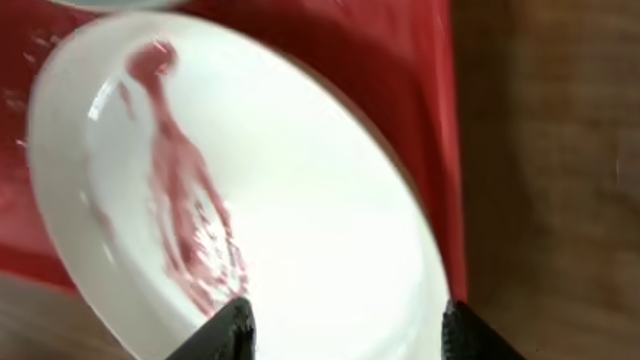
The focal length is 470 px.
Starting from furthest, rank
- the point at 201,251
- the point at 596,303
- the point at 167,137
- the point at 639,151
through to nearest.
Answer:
the point at 201,251 → the point at 167,137 → the point at 596,303 → the point at 639,151

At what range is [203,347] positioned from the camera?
73mm

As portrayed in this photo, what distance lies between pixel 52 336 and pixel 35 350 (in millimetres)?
55

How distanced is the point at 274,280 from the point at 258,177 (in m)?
0.049

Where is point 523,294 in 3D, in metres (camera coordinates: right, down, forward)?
(0.070, 0.039, 0.158)

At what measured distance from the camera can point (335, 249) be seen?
17.5 centimetres

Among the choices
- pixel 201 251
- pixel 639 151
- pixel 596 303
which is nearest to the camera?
pixel 639 151

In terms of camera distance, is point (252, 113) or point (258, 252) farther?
point (258, 252)

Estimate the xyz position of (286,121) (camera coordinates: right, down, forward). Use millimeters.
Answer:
(-11, -20, 156)

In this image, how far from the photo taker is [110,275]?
234mm

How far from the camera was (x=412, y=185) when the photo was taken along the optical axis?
147 millimetres

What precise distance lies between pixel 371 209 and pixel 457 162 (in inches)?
1.35

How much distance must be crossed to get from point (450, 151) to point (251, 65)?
0.068 meters

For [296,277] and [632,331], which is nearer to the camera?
[632,331]

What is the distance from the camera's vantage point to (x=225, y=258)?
0.675ft

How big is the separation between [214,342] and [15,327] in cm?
41.0

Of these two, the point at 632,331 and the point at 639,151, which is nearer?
the point at 639,151

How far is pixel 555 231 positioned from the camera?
14.0 cm

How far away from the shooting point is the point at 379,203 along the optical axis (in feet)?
0.509

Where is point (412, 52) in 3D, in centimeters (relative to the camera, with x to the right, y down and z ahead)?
(2.6, -3.6, 12.9)

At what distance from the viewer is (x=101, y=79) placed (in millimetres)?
182

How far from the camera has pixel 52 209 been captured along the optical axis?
0.223 m

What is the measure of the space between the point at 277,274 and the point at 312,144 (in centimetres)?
6.5
